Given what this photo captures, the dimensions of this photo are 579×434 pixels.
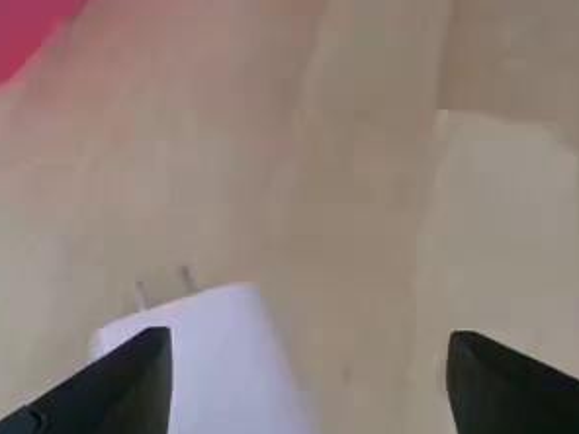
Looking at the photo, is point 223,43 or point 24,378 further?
point 223,43

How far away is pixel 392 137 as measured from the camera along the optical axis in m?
0.21

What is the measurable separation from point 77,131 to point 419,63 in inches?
4.93

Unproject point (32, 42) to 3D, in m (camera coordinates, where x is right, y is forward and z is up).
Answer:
(-0.093, 0.224, 0.063)

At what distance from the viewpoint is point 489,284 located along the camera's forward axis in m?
0.18

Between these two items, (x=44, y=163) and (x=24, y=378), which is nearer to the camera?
(x=24, y=378)

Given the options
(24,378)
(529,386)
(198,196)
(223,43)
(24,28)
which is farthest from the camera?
(223,43)

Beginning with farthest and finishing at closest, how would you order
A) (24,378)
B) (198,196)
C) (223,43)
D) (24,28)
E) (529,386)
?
(223,43)
(24,28)
(198,196)
(24,378)
(529,386)

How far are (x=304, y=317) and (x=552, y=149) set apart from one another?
4.17 inches

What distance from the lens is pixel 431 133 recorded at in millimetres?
218

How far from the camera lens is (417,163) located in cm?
20.9

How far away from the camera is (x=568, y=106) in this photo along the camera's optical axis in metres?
0.23

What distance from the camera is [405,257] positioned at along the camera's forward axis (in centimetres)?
18.7

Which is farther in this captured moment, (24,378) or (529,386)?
(24,378)

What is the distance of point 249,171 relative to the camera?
0.20 meters

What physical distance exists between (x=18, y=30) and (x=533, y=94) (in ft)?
0.59

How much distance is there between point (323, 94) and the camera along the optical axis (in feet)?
0.74

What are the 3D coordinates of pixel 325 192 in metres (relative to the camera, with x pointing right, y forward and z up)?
(0.011, 0.199, 0.007)

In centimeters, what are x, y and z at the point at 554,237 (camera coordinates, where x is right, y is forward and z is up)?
(7.8, 19.5, -0.6)

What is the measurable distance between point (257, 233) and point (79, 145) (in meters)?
0.07

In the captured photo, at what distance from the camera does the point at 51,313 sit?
166mm

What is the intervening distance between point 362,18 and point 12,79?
0.440 feet

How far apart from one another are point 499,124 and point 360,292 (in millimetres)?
86
